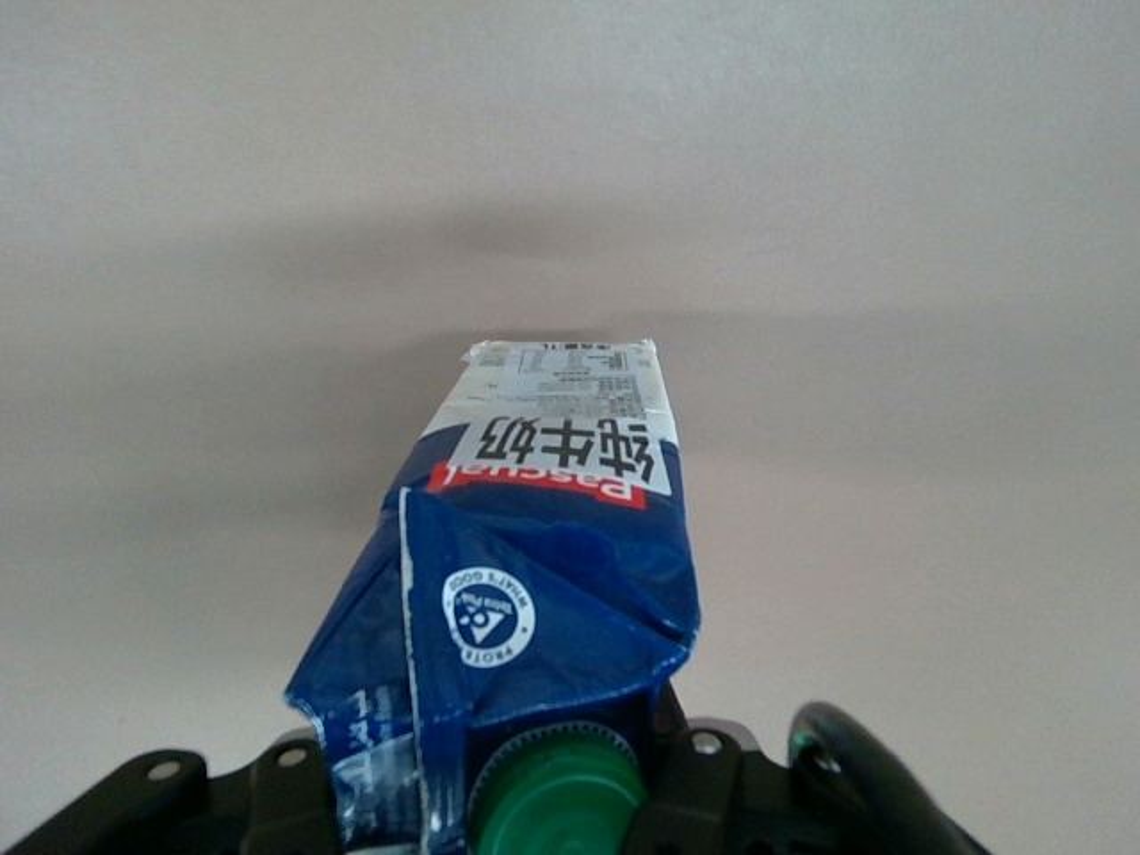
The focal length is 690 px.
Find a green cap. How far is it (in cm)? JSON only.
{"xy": [554, 802], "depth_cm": 10.3}
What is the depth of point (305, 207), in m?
0.326
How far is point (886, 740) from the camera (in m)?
0.457
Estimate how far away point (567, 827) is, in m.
0.103
